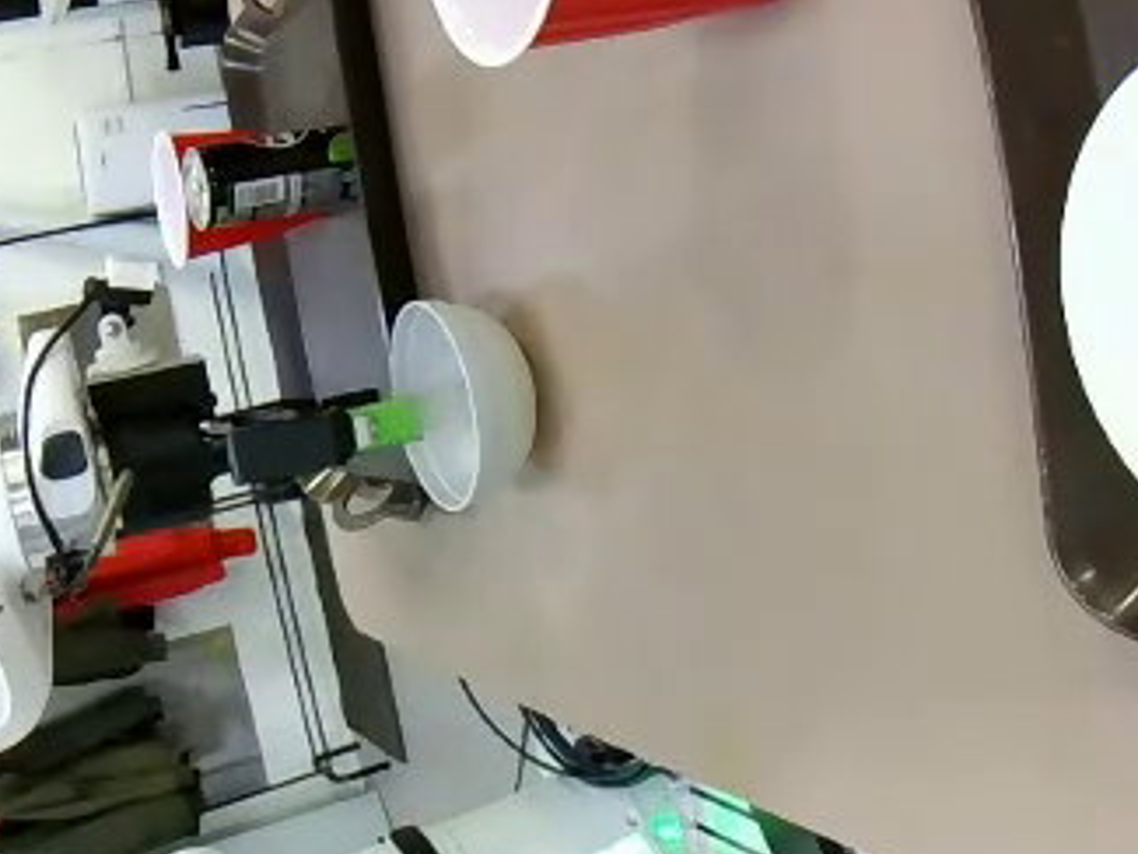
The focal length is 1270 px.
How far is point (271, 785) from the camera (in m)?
4.91
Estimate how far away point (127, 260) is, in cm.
410.0
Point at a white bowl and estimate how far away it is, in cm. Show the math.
Location: (456, 358)
Edge pixels: (462, 306), (462, 509)
Apparent span = 509 - 306 = 203 px
Real span ~ 10.7 cm
Depth = focal length * real span / apparent span = 1270 * 10.7 / 203 = 66.9 cm
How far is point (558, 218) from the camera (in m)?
0.58
